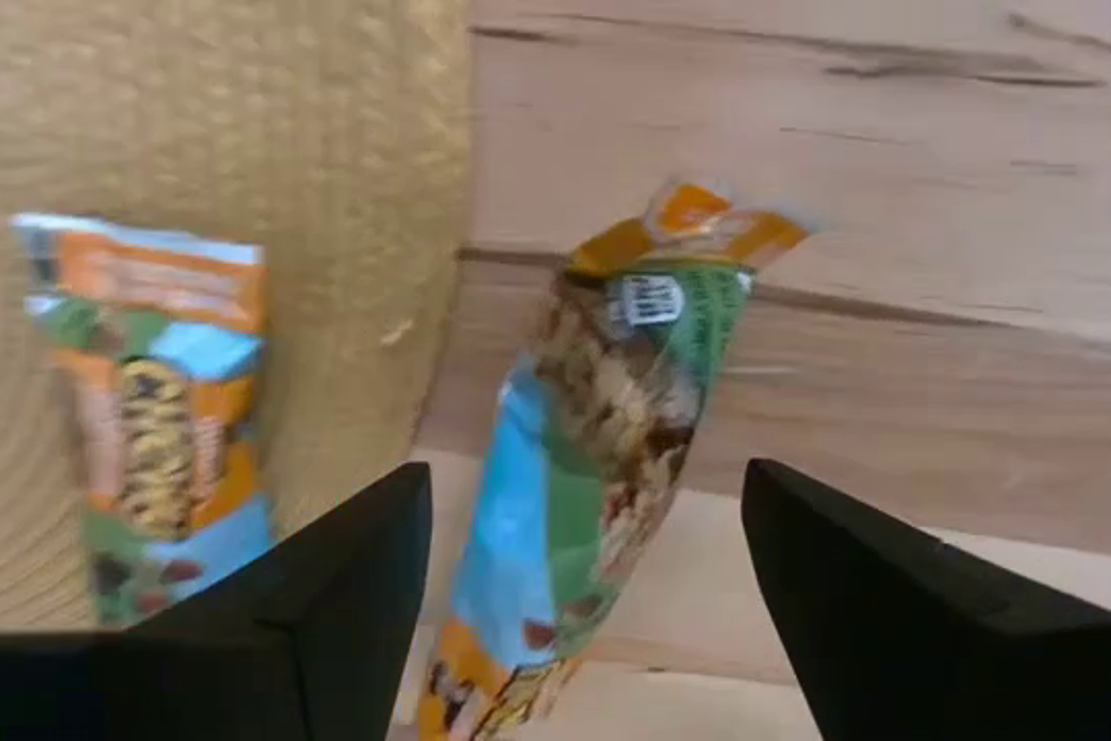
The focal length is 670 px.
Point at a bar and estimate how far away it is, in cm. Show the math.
Position in the image: (589, 445)
Endpoints: (495, 423), (670, 509)
Span in the image = √((670 - 495)² + (509 - 423)²) = 195 px
Physical span ≈ 3.2 cm
Distance = focal length · physical span / span in the image = 670 · 3.2 / 195 = 11.0 cm
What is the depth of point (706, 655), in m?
0.156
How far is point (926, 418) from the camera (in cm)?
12.2
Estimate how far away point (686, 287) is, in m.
0.094
